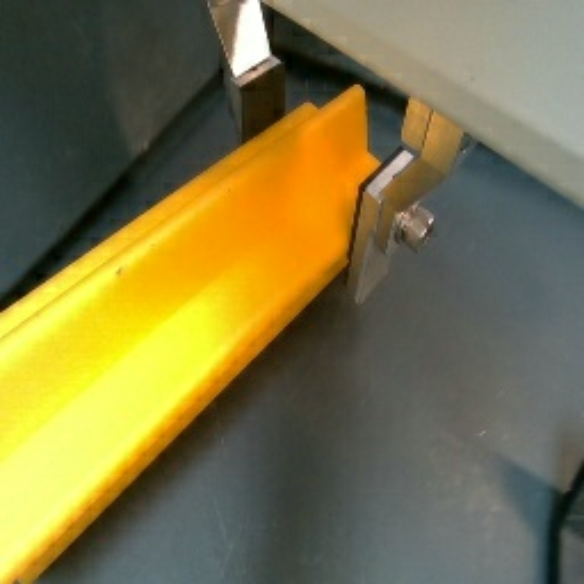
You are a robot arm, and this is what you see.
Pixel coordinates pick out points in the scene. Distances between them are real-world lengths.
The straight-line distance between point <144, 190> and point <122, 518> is 11.6 cm.
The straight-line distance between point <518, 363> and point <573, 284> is 5.1 cm.
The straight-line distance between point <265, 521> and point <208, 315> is 5.4 cm.
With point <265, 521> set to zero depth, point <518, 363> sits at 3.0 cm.
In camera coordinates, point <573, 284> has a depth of 16.6 cm.
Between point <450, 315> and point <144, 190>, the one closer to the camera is point <450, 315>.
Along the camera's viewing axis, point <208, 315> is 10.8 cm out.
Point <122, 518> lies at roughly 11.4 cm from the camera.
